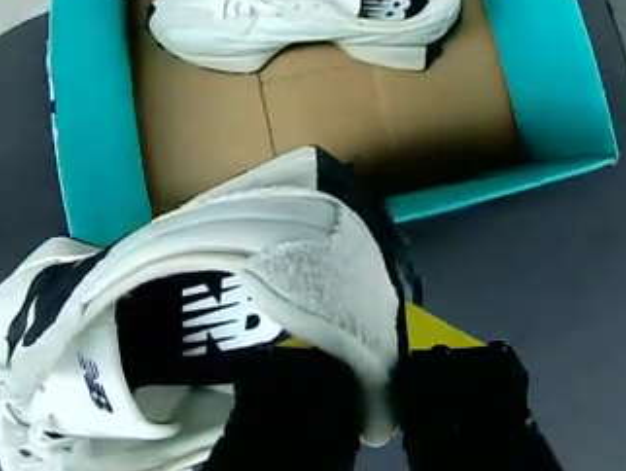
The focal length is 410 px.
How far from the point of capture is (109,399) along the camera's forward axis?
115mm

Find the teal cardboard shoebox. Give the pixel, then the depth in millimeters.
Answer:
[90,96], 292 millimeters

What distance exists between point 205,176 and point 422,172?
8.52 inches

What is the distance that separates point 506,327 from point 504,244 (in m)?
0.099

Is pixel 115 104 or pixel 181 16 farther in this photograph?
pixel 115 104

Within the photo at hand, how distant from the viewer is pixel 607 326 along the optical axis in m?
0.419

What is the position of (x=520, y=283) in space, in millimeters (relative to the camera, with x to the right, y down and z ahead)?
(225, 61, 411)

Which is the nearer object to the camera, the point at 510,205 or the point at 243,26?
the point at 243,26

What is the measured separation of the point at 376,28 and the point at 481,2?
17.2 centimetres

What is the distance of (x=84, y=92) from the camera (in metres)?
0.282

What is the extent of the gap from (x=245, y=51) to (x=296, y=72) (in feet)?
0.204

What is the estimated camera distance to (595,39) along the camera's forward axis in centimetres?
37.0

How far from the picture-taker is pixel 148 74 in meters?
0.381

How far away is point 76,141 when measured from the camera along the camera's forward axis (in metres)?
0.268

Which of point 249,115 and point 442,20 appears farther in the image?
point 249,115

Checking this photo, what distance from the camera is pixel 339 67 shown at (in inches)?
14.85

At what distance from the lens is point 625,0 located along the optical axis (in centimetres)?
35.9

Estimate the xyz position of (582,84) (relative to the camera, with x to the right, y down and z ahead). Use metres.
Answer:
(0.208, -0.111, 0.251)
